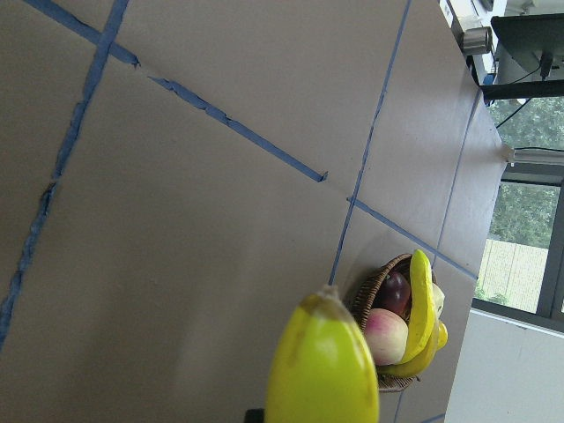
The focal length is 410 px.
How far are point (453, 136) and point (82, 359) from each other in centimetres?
81.8

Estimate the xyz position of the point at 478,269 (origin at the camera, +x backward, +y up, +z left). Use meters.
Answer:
(-1.188, -0.161, -0.567)

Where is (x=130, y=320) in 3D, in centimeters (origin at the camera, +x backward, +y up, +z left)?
(-34.8, -9.0, 12.9)

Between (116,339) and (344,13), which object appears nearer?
(116,339)

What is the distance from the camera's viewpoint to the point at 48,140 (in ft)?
0.91

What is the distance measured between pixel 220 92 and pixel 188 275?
0.17m

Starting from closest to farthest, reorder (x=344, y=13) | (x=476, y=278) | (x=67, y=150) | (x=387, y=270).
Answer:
(x=67, y=150) → (x=344, y=13) → (x=387, y=270) → (x=476, y=278)

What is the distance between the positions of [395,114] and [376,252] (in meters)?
0.23

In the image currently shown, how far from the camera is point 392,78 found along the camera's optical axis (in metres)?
0.63

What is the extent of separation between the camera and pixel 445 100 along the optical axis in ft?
2.68

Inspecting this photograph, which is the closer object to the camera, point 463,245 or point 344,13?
point 344,13

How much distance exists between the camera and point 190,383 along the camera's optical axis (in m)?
0.41

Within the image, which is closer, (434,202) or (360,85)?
(360,85)

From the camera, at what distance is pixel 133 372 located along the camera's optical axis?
0.36 m

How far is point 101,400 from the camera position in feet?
1.11

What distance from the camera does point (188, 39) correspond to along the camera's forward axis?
0.35m

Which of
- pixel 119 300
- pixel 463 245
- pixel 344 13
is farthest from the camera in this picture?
pixel 463 245

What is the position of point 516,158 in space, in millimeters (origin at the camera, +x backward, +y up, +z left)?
(-1238, 168, -709)

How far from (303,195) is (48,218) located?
29.1 centimetres

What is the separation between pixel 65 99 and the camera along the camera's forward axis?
0.929 feet

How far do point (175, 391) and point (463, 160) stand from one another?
822 mm

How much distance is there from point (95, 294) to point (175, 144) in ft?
0.46

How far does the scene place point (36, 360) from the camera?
293 millimetres
